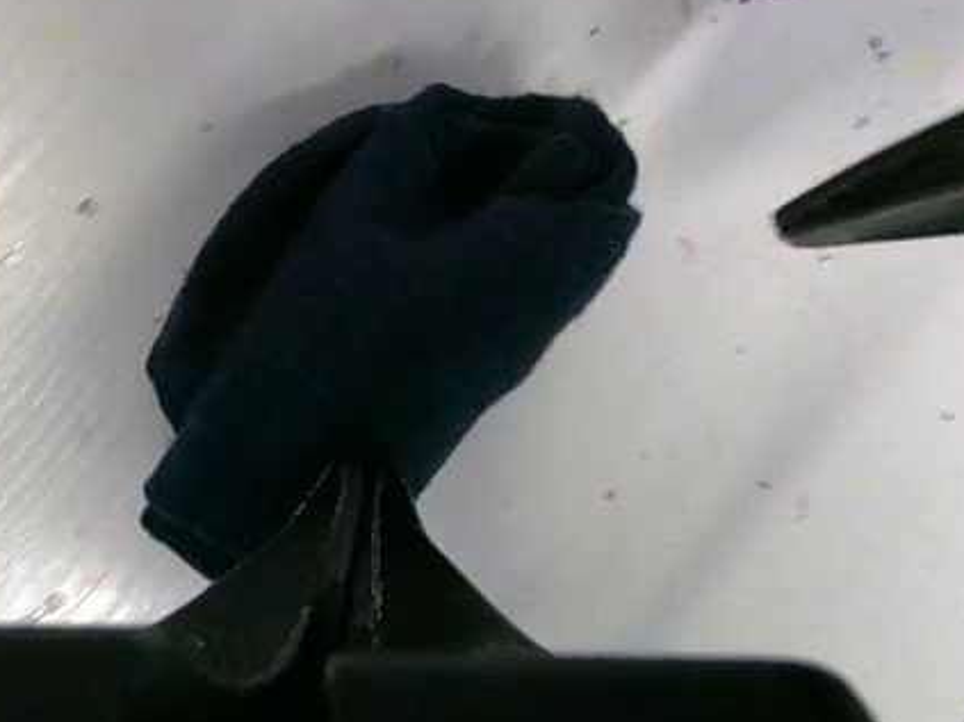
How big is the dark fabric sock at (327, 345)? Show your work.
Actual size ≈ 9.8 cm
Edge pixels: (156, 536), (551, 98)
Size in pixels = sqrt((551 - 156)^2 + (536 - 98)^2) = 590 px
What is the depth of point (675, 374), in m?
0.200
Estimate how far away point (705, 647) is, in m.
0.224
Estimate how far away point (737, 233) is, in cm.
19.6
